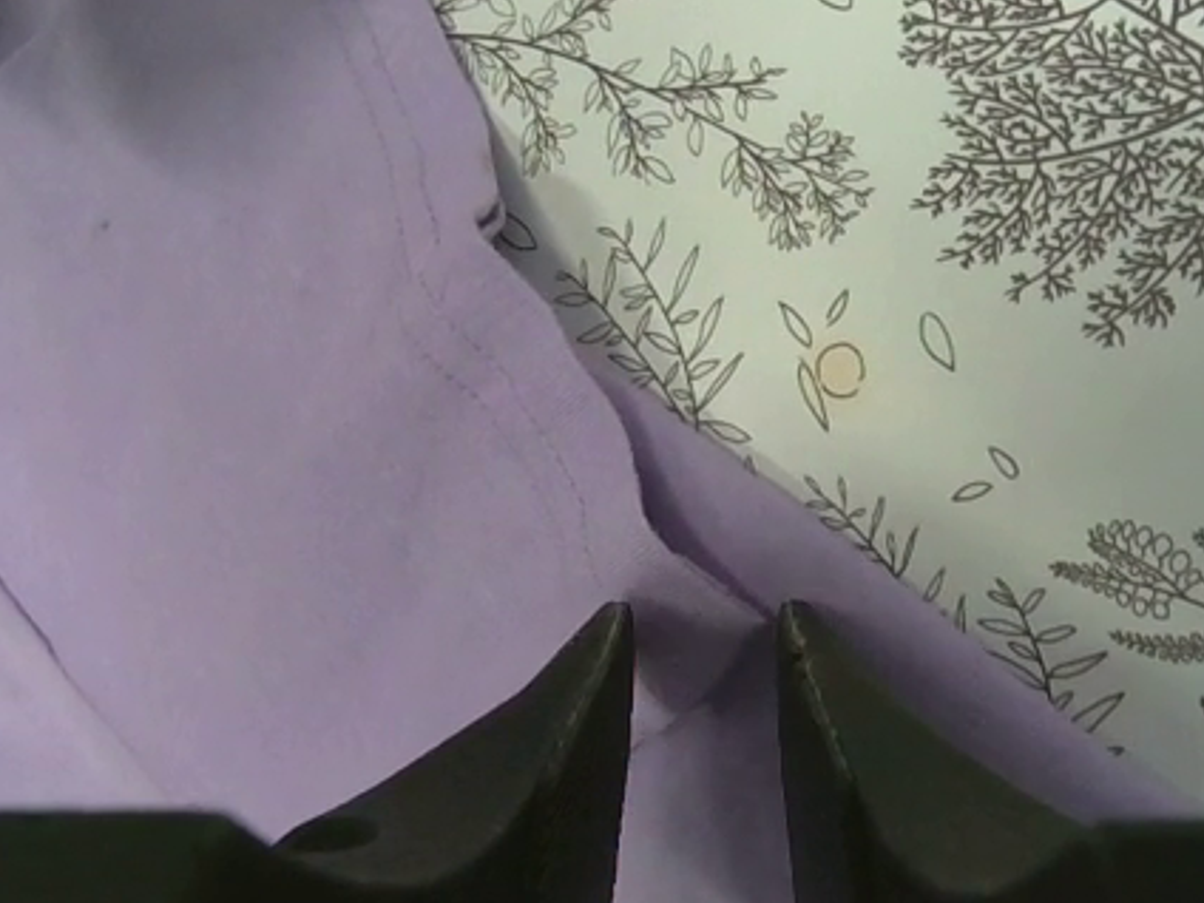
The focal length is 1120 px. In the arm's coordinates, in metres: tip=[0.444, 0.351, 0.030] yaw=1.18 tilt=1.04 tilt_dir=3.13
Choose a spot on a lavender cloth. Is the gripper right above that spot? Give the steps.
Lavender cloth: at (699, 646)
Where the gripper would land: (721, 628)
Offset right in the image ~ -0.004 m
Offset up in the image ~ -0.003 m
Image right, in the arm's axes = (cos(yaw), sin(yaw)) = (cos(1.18), sin(1.18)) = (0.381, 0.925)
Image up, in the arm's axes = (-sin(yaw), cos(yaw)) = (-0.925, 0.381)
Move = offset right * image right + offset up * image up = -0.004 * (0.381, 0.925) + (-0.003) * (-0.925, 0.381) = (0.001, -0.005) m
New position = tip + move = (0.444, 0.351) + (0.001, -0.005) = (0.445, 0.346) m
Length of the move = sqrt(0.001**2 + (-0.005)**2) = 0.005 m
Lined up (within 0.02 m)? 0.005 < 0.02, so yes
